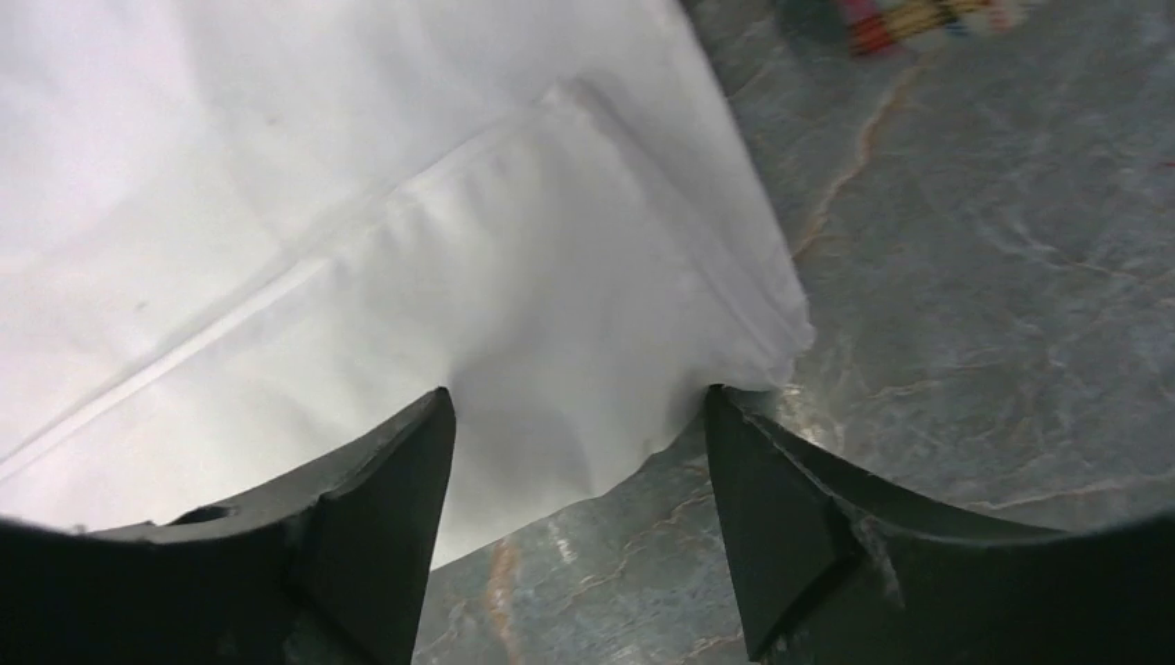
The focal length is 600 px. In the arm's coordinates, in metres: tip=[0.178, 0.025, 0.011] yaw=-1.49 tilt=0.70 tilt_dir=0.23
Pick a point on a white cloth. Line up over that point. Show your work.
White cloth: pixel (270, 273)
Going straight down, the gripper lands at: (581, 394)
Error right in the picture ≈ -0.084 m
Error up in the picture ≈ 0.030 m
Picture right, in the arm's axes = (cos(yaw), sin(yaw)) = (cos(-1.49), sin(-1.49)) = (0.081, -0.997)
Picture up, in the arm's axes = (-sin(yaw), cos(yaw)) = (0.997, 0.081)
Move = error right × picture right + error up × picture up = -0.084 × (0.081, -0.997) + 0.030 × (0.997, 0.081) = (0.023, 0.086) m
New position = tip + move = (0.178, 0.025) + (0.023, 0.086) = (0.201, 0.111) m
Distance to move = √(0.023² + 0.086²) = 0.089 m
Lined up before the move (within 0.02 m)? 0.089 ≥ 0.02, so no
